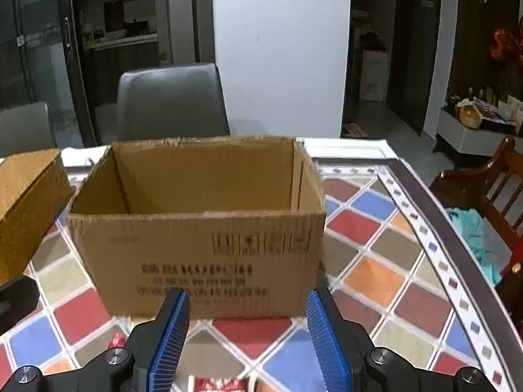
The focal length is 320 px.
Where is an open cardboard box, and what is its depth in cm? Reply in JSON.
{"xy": [197, 246], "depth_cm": 26.6}
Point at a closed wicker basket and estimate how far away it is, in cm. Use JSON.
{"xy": [5, 209], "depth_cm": 36.4}
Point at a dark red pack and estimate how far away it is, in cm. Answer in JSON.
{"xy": [220, 391], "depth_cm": 25.6}
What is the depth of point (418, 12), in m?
2.305
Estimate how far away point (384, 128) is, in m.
2.696
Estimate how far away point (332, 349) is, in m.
0.087
